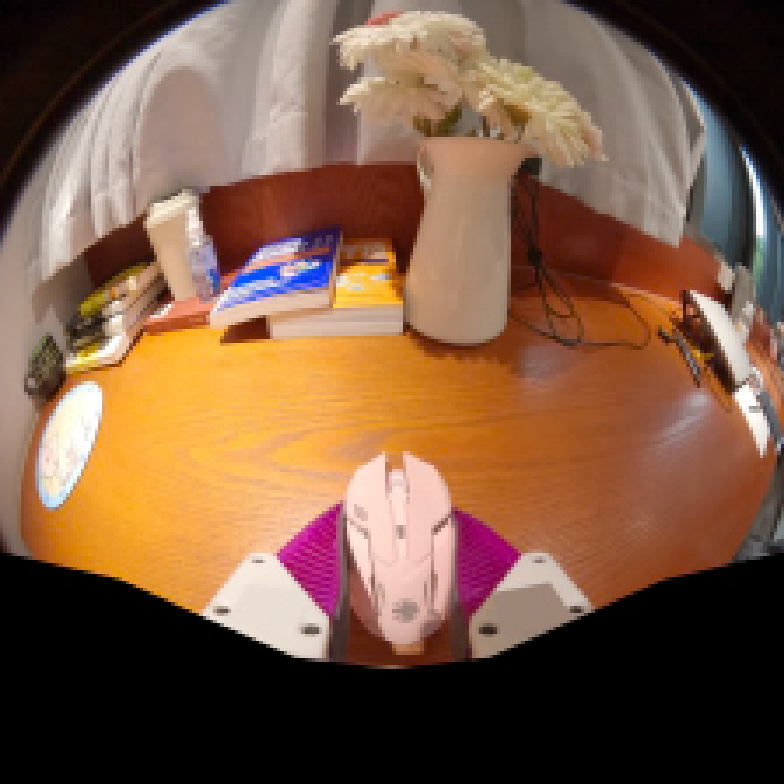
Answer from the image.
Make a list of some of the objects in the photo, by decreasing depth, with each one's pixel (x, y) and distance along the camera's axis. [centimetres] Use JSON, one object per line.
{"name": "yellow book", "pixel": [369, 281], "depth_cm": 34.1}
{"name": "blue book", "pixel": [292, 274], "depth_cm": 31.8}
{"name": "clear spray bottle", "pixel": [204, 267], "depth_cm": 31.3}
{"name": "white pitcher vase", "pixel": [456, 288], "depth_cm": 28.3}
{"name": "small black object", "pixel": [530, 166], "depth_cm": 26.2}
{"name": "white paper cup", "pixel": [166, 218], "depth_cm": 25.7}

